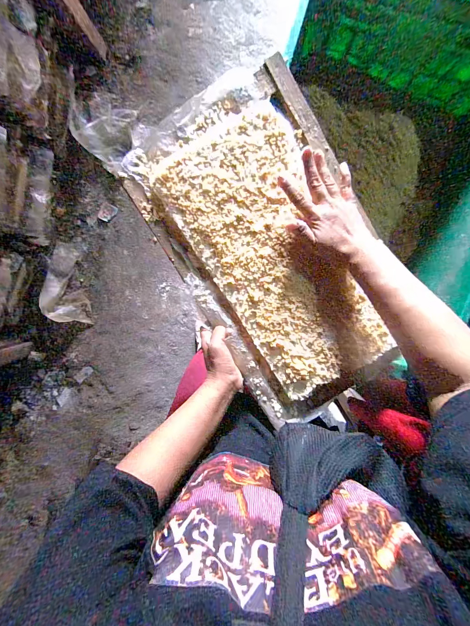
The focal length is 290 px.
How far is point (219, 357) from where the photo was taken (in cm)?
42.6

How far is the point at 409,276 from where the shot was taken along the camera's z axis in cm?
38.4

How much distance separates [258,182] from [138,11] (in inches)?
52.18

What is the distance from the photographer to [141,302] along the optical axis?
135.6 centimetres

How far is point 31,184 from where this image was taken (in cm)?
108.1

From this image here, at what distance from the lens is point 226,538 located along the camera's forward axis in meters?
0.215

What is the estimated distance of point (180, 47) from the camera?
1200 millimetres

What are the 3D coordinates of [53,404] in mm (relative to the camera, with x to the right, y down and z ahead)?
(-865, 438, 1373)

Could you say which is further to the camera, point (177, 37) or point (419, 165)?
point (177, 37)

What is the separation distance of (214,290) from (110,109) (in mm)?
1196

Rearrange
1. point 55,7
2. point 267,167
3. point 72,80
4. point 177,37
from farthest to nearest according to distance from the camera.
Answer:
point 177,37, point 72,80, point 55,7, point 267,167

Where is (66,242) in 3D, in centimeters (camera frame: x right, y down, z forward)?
(-75.6, -31.8, 129.0)

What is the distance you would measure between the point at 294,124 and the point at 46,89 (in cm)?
102.4

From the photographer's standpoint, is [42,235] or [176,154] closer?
[176,154]

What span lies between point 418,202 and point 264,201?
439 mm

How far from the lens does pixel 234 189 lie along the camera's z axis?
44.8 cm

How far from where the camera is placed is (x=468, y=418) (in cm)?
30.5

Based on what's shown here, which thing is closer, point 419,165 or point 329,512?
point 329,512

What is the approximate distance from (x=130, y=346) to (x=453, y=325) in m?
1.286

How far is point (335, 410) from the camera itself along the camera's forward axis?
1189mm

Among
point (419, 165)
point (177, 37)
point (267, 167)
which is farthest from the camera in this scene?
point (177, 37)

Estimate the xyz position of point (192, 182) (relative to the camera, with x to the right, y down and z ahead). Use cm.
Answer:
(-6.7, -20.5, 45.1)

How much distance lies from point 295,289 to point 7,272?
1.206 meters
